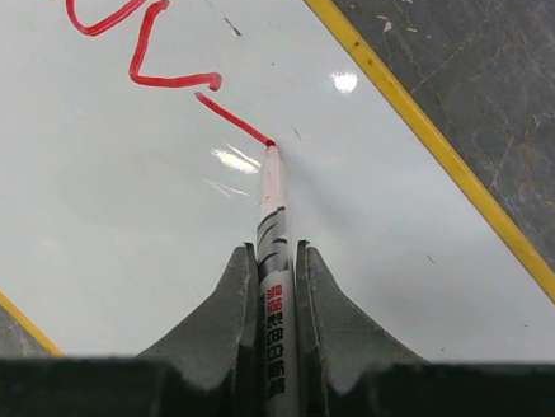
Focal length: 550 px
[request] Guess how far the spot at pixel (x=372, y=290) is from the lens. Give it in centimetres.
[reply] Roughly 20.2 cm.
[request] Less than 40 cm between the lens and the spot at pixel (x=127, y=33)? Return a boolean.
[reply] True
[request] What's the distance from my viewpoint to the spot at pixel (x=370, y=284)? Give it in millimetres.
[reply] Its depth is about 201 mm.
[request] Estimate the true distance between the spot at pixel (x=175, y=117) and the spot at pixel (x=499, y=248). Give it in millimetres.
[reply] ~119 mm
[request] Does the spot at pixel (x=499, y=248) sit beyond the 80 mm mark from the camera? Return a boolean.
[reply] True
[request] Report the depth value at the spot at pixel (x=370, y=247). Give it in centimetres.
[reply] Roughly 19.4 cm.
